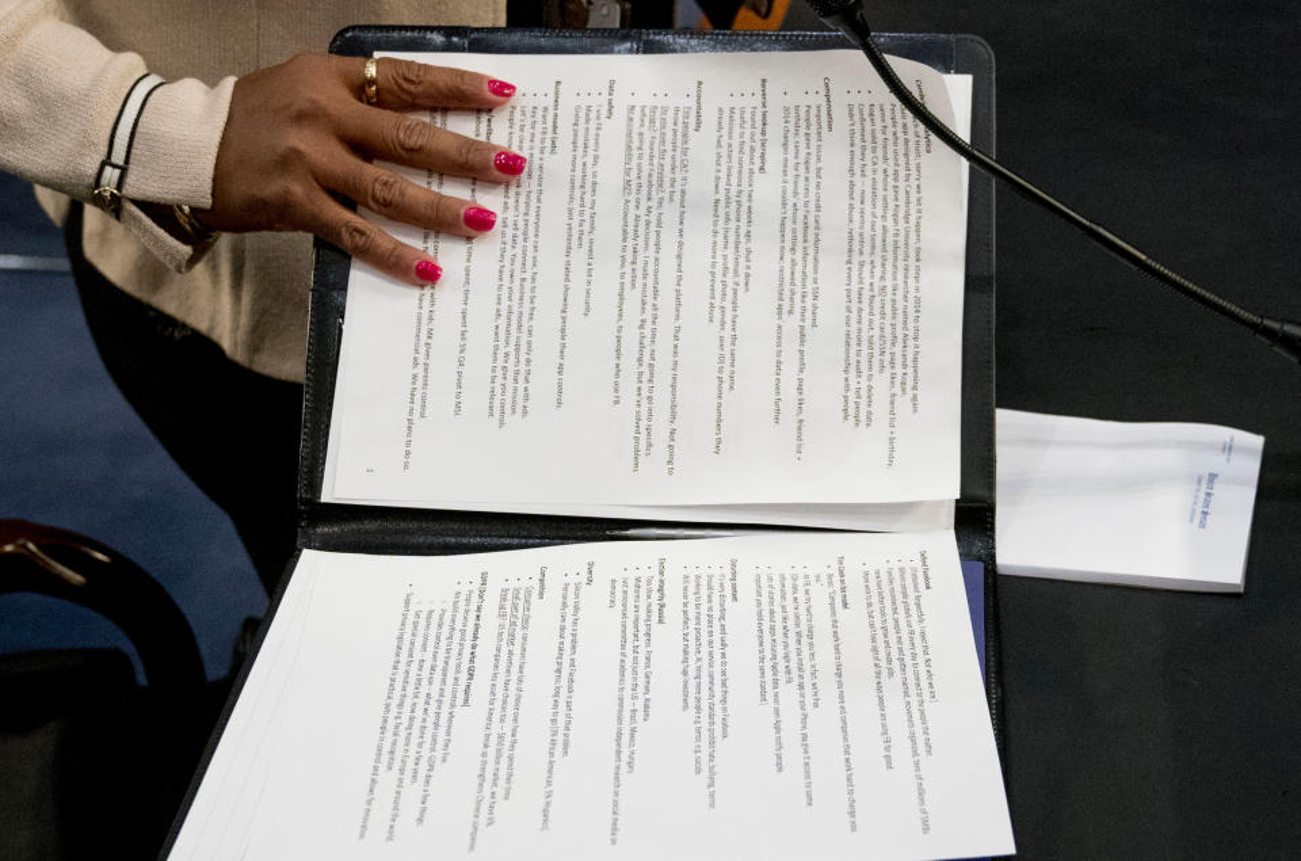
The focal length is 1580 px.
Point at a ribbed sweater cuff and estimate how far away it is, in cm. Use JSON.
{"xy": [179, 144], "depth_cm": 73.7}
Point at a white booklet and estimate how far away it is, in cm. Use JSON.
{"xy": [675, 305], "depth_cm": 69.9}
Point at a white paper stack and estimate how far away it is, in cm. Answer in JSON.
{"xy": [1125, 502], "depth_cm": 74.0}
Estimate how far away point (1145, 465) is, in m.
0.75
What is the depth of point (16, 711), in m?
0.84
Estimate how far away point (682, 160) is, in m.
0.71
